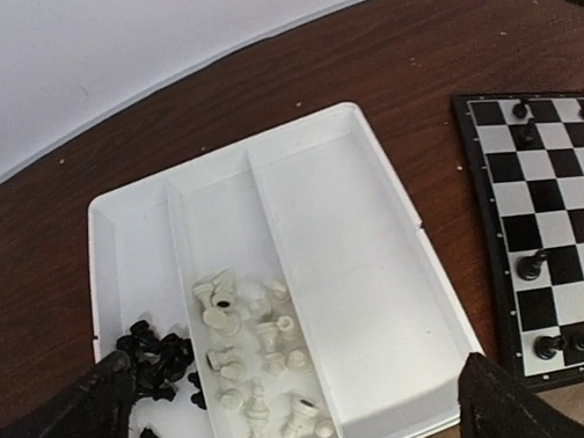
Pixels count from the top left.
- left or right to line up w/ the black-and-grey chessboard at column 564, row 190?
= right
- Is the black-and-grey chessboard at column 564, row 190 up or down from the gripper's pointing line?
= down
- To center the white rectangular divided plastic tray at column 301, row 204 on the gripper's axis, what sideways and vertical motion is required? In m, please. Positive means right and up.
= [0.004, -0.075]
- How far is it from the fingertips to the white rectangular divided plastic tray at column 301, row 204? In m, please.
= 0.250
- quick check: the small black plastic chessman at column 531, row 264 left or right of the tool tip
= right
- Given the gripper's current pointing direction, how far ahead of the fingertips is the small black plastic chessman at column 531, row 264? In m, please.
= 0.135
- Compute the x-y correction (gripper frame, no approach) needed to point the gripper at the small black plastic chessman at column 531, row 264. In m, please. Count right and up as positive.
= [0.171, -0.072]
